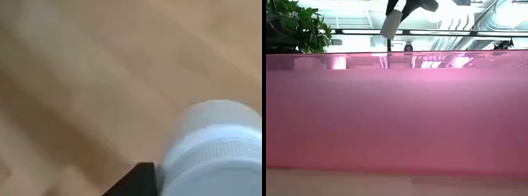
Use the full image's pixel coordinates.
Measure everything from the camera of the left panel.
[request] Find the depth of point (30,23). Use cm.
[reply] 51.0 cm
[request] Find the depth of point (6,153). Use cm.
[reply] 46.8 cm
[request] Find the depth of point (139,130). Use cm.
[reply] 42.9 cm
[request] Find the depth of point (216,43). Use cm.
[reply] 43.1 cm
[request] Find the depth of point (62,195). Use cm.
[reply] 43.4 cm
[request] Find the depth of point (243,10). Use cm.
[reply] 43.2 cm
